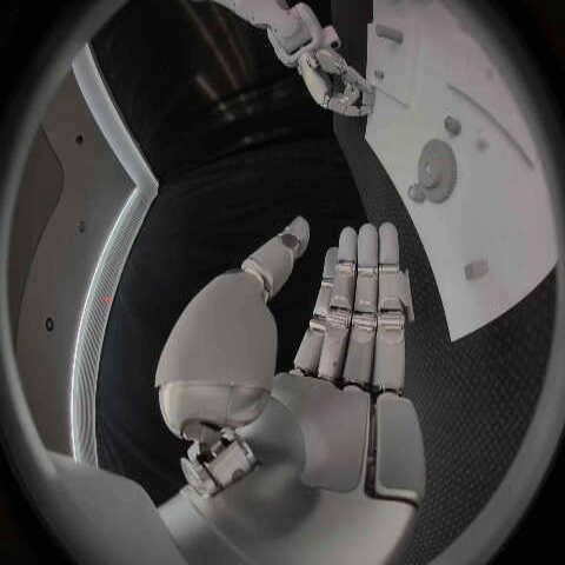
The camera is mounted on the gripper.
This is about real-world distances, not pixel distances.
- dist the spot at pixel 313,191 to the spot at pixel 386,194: 67.2 cm
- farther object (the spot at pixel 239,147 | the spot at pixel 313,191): the spot at pixel 239,147
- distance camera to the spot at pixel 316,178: 93.8 cm
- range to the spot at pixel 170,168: 116.7 cm
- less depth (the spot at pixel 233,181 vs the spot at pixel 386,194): the spot at pixel 386,194
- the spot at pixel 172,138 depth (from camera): 95.4 cm
